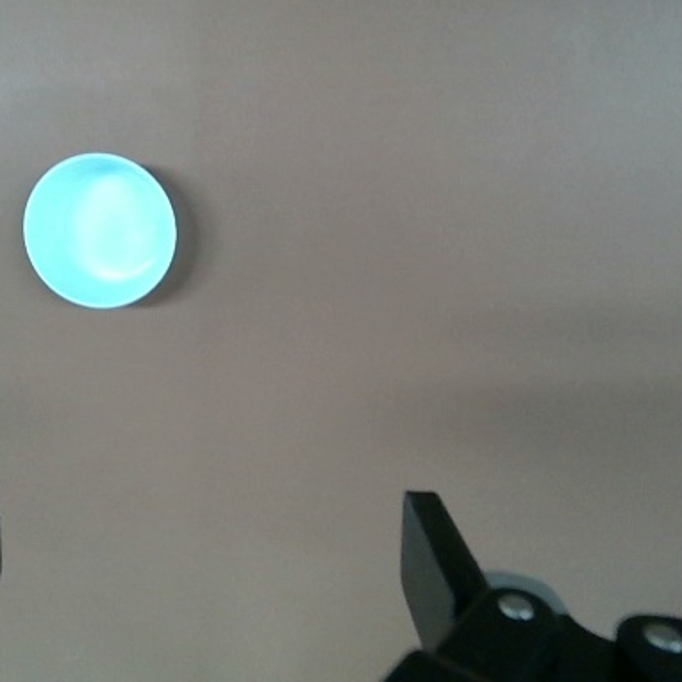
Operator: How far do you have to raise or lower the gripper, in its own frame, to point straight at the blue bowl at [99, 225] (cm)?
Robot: up: 3.7 cm
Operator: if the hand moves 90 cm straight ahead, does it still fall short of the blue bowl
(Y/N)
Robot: N
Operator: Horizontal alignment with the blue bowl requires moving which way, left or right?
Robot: left
